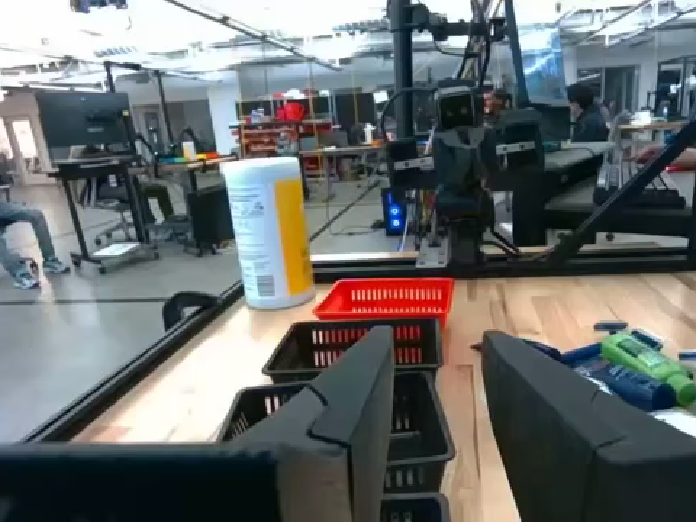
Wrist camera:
Guess how far point x=44, y=192 is from the lens. I need it in meters.
=> 4.42 meters
Point x=126, y=239 or point x=393, y=456: which one is nearer the camera?
=> point x=393, y=456
distance from camera to point x=81, y=25? I need it in meters.
=> 4.07 meters
I'd like to know the distance between point x=477, y=337 and point x=81, y=25. I need it in meters.
=> 4.68 meters
what depth is point x=477, y=337 at
I need it in meters.
=> 0.53 meters
How far is point x=238, y=38 from where the picture was taken? I need it in meters.
=> 4.14 meters
Can you tell if point x=42, y=189 is more than 11 meters away from the camera? (Y/N)
=> N
